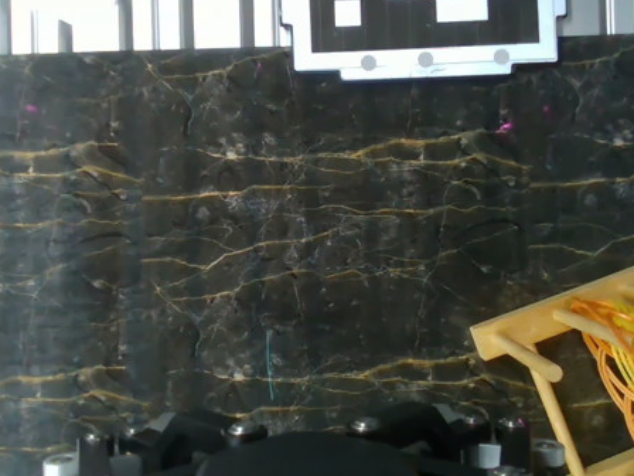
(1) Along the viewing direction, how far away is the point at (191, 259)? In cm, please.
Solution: 42.3cm.
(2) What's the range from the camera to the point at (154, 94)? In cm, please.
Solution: 42.2cm.
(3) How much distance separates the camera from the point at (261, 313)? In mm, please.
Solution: 424mm.
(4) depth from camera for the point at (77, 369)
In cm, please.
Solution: 42.2cm.
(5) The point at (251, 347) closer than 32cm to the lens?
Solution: No.
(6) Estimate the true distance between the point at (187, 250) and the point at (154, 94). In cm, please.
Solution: 10.5cm.
